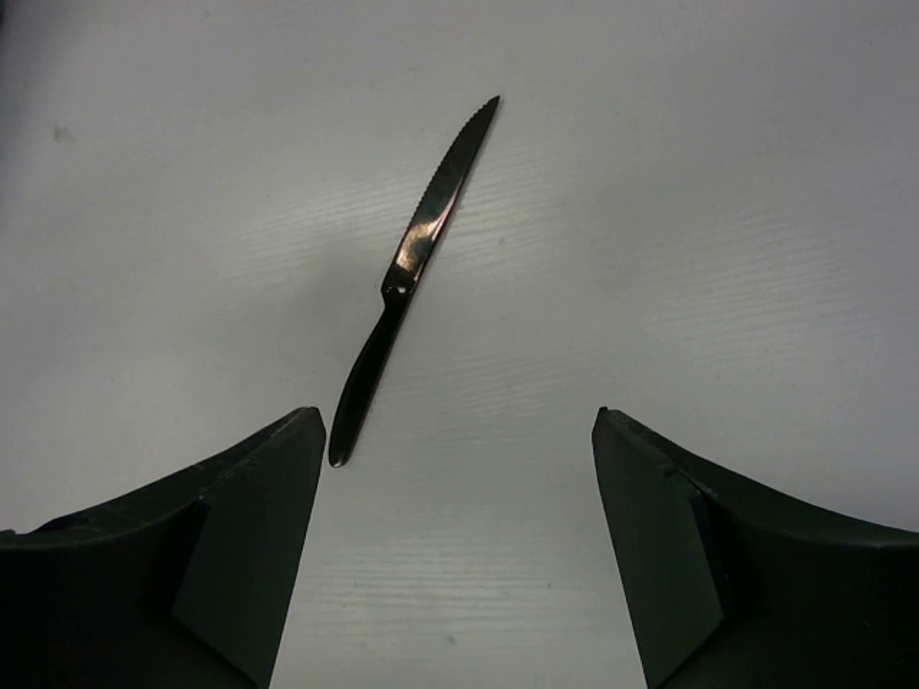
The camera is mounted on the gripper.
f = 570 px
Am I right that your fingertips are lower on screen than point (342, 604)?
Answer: no
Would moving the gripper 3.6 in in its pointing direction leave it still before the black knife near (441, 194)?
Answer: yes
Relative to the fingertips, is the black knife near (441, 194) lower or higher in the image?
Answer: higher
